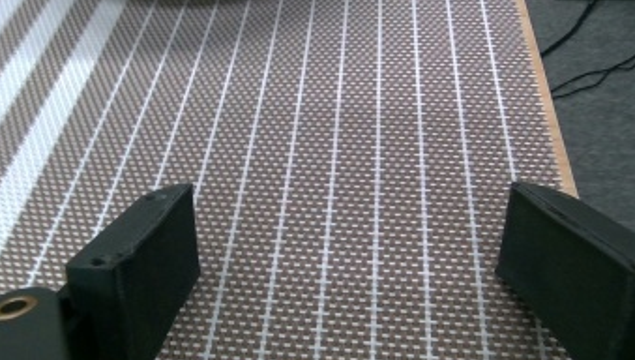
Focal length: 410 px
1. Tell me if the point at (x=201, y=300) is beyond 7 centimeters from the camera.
Yes.
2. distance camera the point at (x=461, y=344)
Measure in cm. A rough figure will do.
The camera is 9 centimeters from the point at (x=461, y=344).
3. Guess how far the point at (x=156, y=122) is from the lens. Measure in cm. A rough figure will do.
13 centimeters or so.
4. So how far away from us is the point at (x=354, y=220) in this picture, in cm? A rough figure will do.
Its depth is about 11 centimeters.
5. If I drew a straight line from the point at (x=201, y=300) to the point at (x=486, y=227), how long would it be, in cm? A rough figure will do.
8 centimeters
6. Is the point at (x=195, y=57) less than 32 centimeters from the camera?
Yes.
